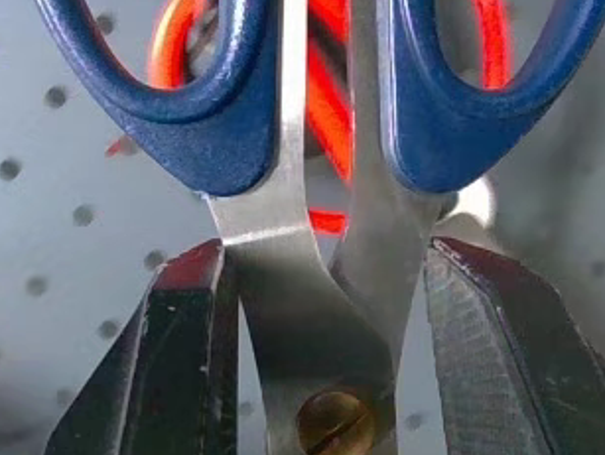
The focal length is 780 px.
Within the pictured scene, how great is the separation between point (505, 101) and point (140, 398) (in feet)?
0.18

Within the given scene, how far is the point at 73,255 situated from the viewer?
0.24 meters

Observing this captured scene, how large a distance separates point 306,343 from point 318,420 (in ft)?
0.04

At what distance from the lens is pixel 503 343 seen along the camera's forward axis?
0.253ft

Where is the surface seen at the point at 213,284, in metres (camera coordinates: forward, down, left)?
(0.085, 0.006, 0.010)

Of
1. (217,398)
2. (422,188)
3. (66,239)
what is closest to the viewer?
(217,398)

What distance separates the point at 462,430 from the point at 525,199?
0.17 metres

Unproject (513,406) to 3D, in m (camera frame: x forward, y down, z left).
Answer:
(0.072, 0.016, -0.019)

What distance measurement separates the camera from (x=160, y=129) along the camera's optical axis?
90 millimetres

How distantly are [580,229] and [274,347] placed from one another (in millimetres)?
176

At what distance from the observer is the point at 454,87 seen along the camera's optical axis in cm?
9.1

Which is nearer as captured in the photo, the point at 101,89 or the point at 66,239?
the point at 101,89

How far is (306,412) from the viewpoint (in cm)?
10.3

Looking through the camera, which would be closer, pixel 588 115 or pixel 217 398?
pixel 217 398

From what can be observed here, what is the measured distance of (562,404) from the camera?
7.0 cm

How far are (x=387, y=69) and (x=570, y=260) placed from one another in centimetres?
17.9

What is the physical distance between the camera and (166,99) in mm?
88

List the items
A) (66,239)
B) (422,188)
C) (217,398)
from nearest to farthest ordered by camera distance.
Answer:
1. (217,398)
2. (422,188)
3. (66,239)

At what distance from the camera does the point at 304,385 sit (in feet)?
0.34

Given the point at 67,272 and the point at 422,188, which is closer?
the point at 422,188

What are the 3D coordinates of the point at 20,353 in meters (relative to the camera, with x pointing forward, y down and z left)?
(0.243, 0.040, 0.090)

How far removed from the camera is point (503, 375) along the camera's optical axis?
75mm

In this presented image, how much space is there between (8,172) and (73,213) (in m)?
0.02
